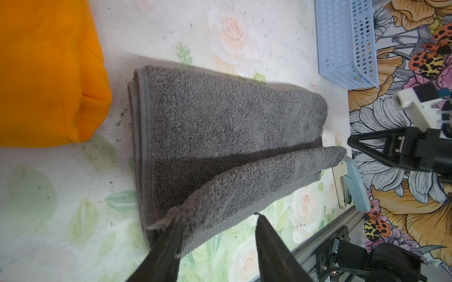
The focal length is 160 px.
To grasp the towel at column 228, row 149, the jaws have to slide right.
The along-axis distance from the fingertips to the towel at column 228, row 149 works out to 4.2 in.
